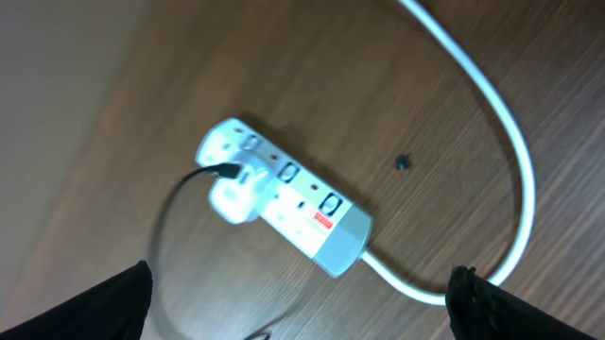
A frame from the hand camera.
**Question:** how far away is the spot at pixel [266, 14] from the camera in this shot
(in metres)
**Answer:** 0.364

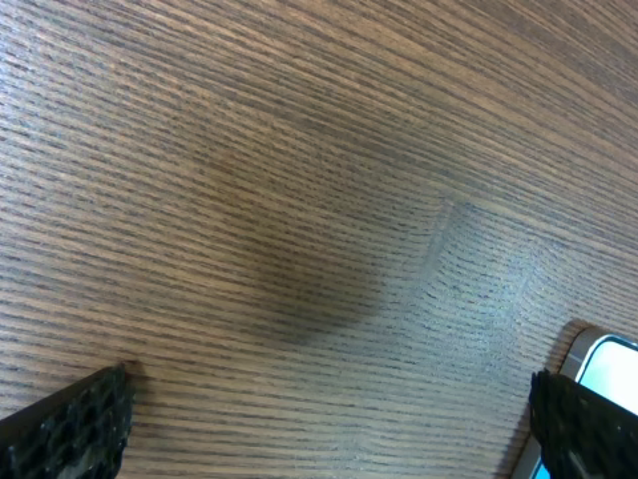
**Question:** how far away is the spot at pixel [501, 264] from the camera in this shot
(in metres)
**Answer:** 0.130

